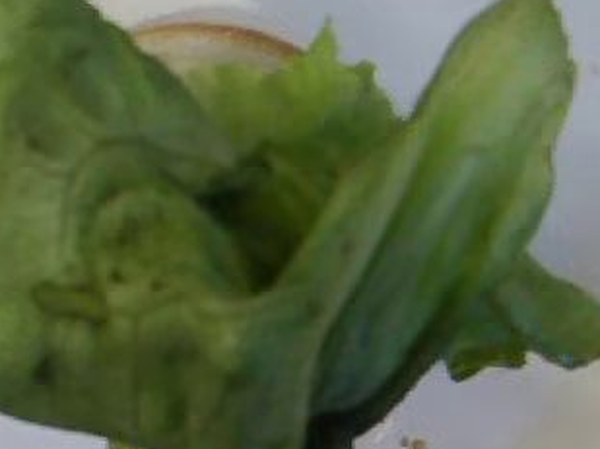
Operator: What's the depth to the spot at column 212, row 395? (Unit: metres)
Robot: That's 0.086 m.
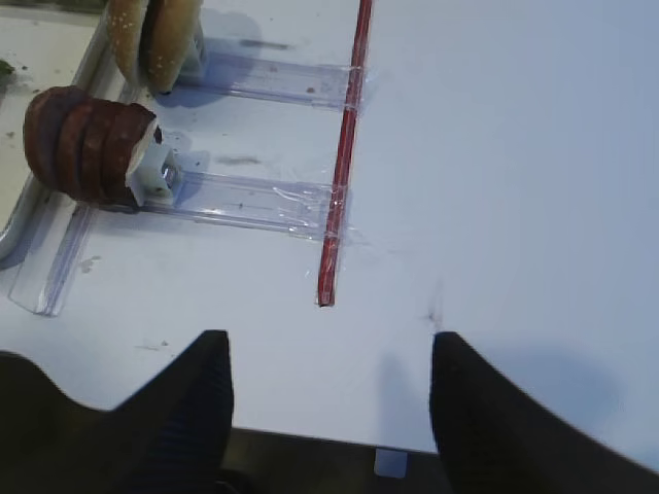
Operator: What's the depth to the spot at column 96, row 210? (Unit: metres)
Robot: That's 0.335 m.
